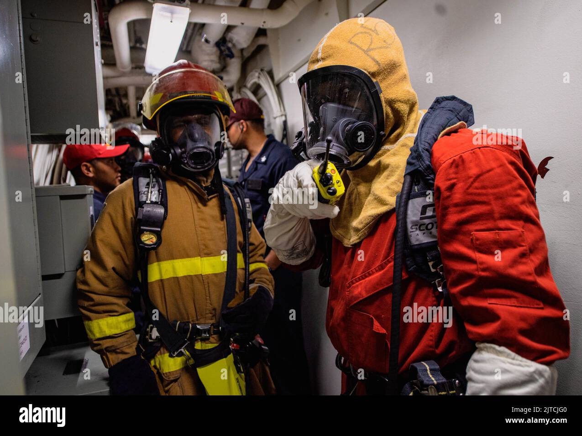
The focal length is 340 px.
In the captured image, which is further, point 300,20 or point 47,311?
point 300,20

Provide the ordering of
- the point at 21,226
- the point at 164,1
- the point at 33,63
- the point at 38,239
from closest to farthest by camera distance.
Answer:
the point at 21,226
the point at 38,239
the point at 33,63
the point at 164,1

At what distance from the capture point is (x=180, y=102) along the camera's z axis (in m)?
1.80

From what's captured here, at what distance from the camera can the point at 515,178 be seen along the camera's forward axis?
2.91 feet

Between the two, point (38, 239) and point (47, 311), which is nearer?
point (38, 239)

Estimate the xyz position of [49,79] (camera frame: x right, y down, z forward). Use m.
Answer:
(-1.20, -0.69, 1.70)

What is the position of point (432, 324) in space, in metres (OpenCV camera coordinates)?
(0.44, 0.33, 1.06)

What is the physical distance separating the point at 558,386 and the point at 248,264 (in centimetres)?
141

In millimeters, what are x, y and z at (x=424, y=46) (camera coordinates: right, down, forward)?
(708, -909, 1796)

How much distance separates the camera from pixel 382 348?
45.1 inches

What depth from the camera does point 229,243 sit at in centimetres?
178

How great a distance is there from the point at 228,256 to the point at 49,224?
0.88 m

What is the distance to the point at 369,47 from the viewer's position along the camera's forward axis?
1.30m

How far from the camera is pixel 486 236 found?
2.88 feet

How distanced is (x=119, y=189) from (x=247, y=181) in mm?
1700

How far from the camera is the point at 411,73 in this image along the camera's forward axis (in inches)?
74.9

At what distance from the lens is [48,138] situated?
5.97 ft

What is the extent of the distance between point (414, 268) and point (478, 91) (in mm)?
941

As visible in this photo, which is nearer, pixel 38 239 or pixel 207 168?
pixel 38 239

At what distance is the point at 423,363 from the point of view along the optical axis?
1034 millimetres

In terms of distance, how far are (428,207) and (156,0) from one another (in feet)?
9.10

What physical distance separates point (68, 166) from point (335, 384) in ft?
9.34

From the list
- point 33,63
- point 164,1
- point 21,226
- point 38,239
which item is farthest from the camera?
point 164,1
